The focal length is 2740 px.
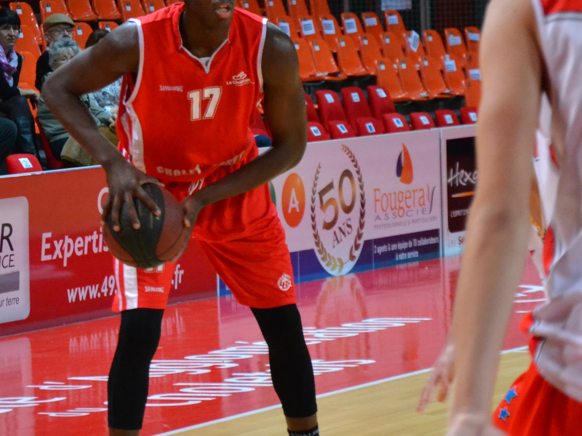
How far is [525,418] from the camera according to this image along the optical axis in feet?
11.4

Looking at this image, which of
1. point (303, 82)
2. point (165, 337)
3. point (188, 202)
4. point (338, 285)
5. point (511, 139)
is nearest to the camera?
point (511, 139)

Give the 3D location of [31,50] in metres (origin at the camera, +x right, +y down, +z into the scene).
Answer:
(-2.34, -1.52, 24.71)

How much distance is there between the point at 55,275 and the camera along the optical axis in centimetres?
1653

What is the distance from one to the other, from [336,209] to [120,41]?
12176 mm

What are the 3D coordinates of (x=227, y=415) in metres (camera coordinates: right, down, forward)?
(-0.27, 0.84, 11.65)

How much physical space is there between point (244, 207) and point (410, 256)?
531 inches

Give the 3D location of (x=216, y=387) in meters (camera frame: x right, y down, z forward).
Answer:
(-0.35, 0.79, 12.81)

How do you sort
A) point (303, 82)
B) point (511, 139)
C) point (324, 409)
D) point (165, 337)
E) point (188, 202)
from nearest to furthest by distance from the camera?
point (511, 139)
point (188, 202)
point (324, 409)
point (165, 337)
point (303, 82)

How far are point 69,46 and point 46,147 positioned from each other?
118cm

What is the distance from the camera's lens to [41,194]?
16.3 meters

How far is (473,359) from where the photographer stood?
3.14 m

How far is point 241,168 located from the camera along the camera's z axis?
7.86 m

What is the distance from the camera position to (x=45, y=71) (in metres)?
19.0

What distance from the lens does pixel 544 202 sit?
356 centimetres

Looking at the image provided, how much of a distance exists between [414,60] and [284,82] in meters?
21.4

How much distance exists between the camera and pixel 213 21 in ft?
25.5

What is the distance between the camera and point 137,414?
25.3ft

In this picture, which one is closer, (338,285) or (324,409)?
(324,409)

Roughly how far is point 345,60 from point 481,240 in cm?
2564

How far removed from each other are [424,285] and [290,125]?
1097cm

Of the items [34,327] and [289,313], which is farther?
[34,327]

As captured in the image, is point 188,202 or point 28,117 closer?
point 188,202
